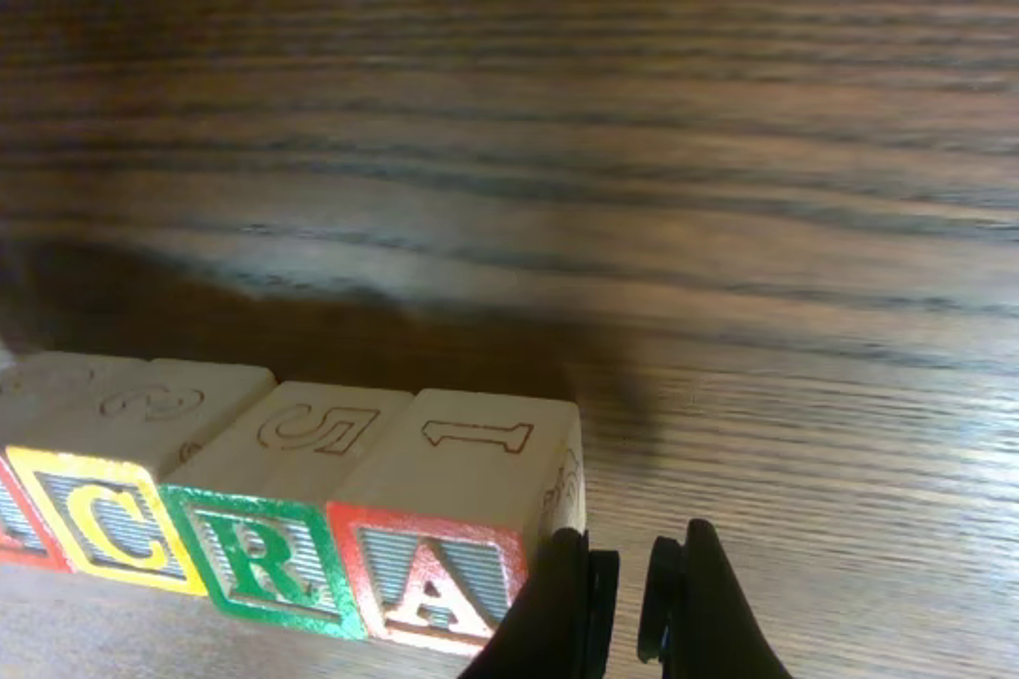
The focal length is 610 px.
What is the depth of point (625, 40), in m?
0.078
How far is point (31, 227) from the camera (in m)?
0.117
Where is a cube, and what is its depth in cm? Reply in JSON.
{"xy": [444, 510], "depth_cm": 8.3}
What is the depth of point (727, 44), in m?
0.076
